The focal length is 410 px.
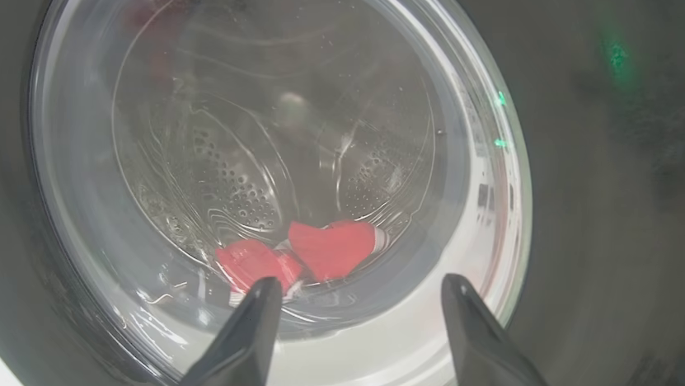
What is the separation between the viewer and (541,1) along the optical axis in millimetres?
235

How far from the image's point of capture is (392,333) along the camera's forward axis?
0.384m

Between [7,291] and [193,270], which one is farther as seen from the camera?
[193,270]

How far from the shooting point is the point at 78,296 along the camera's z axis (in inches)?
12.39

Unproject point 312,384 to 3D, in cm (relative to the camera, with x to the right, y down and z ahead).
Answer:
(-3.0, 19.3, 39.4)

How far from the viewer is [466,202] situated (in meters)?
0.339

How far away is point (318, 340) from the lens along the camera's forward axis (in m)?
0.382

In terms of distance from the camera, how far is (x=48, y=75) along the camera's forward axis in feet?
0.916

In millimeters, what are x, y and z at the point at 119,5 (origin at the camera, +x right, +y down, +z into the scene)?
(-147, -125, 278)

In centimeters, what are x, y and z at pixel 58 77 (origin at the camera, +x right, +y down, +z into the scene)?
(-19.4, -7.9, 28.3)

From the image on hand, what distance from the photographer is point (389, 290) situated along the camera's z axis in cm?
36.8

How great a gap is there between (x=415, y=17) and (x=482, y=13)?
45 millimetres

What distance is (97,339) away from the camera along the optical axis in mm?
319

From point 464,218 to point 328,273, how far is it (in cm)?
14.3

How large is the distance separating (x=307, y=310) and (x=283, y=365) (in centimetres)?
6.1

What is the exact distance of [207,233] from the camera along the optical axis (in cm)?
39.3

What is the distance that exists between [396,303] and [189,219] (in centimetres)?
21.3

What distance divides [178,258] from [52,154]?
0.135 meters

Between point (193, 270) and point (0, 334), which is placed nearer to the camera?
point (0, 334)

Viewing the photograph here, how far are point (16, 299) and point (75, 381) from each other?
80mm
